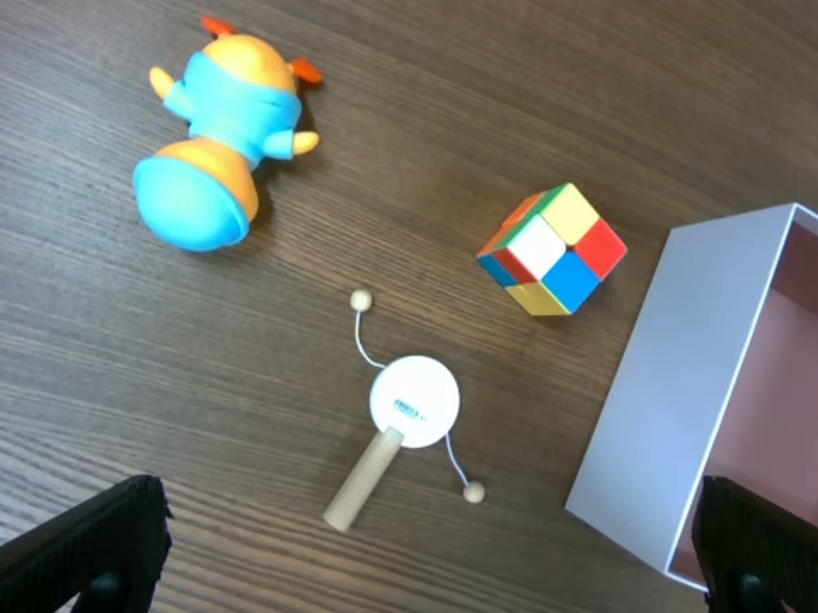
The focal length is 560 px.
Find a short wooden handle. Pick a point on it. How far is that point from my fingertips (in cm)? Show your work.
Where the fingertips would meet: pixel (428, 502), depth ≈ 9.5 cm
Short wooden handle: pixel (382, 450), depth ≈ 29.4 cm
Ahead = object depth - fingertip depth = 29.4 - 9.5 = 19.9 cm
Right of the fingertips ≈ -2.6 cm
Down from the fingertips ≈ 4.2 cm
Straight-line distance = sqrt(ahead^2 + right^2 + down^2) = sqrt(19.9^2 + (-2.6)^2 + 4.2^2) = 20.5 cm
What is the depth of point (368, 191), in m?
0.308
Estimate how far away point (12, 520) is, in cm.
26.1
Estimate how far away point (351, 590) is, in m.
0.302
